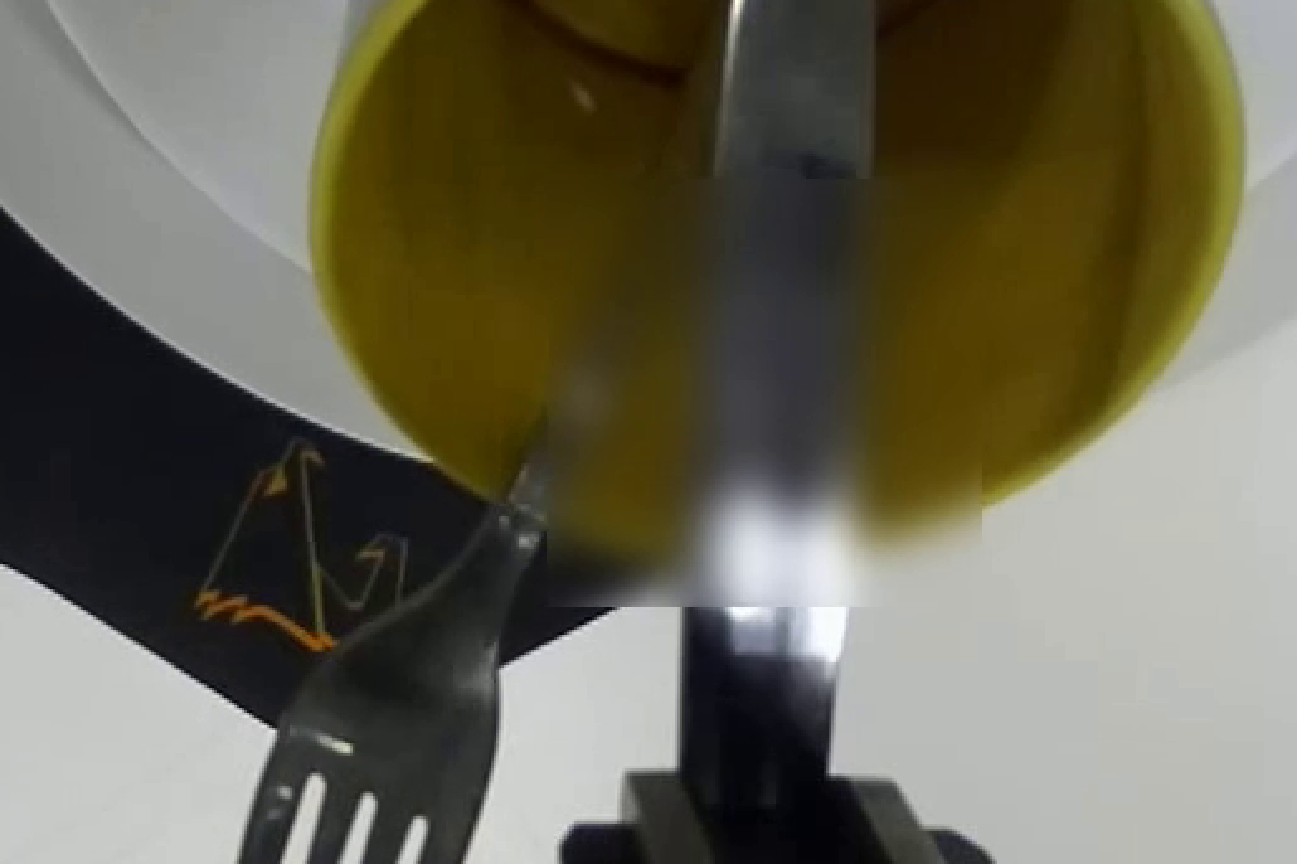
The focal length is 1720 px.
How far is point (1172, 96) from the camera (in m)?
0.154
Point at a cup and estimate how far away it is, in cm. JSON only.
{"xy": [593, 11], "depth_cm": 23.1}
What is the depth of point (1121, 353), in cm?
16.8
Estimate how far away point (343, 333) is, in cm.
16.5
